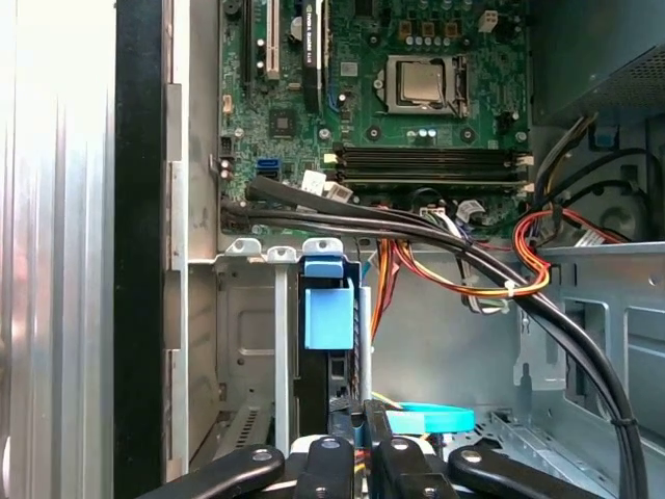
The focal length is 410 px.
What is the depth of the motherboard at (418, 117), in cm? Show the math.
Real size ~ 24.5 cm
Edges: (219, 117), (528, 117)
Apparent size = 528 - 219 = 309 px
Depth = focal length * real size / apparent size = 410 * 24.5 / 309 = 32.5 cm
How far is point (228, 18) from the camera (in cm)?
31.8
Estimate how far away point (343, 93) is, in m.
0.321
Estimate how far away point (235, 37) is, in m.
0.318
